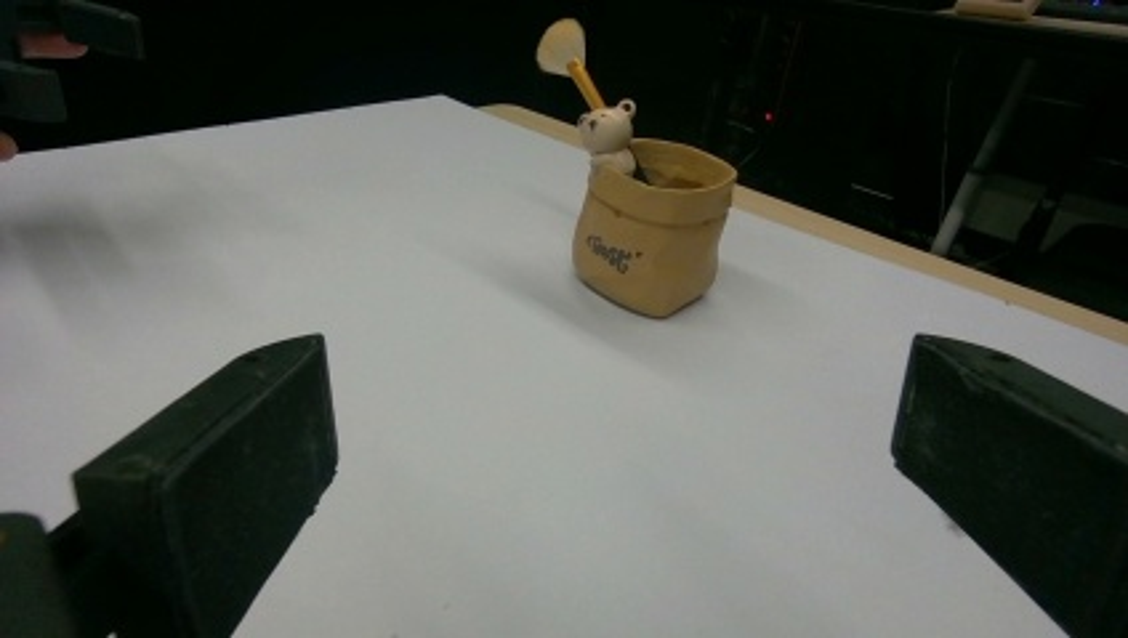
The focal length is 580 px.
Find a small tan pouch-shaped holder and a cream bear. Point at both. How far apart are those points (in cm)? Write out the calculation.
Small tan pouch-shaped holder: pixel (653, 224), depth: about 29.1 cm
Cream bear: pixel (605, 126), depth: about 29.3 cm
Difference across the image: about 5.6 cm
Depth difference = 29.3 - 29.1 = 0.2 cm
Straight-line distance = sqrt(difference across the image^2 + depth difference^2) = sqrt(5.6^2 + 0.2^2) = 5.6 cm
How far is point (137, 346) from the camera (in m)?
0.276
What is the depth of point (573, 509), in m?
0.215
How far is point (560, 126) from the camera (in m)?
0.685
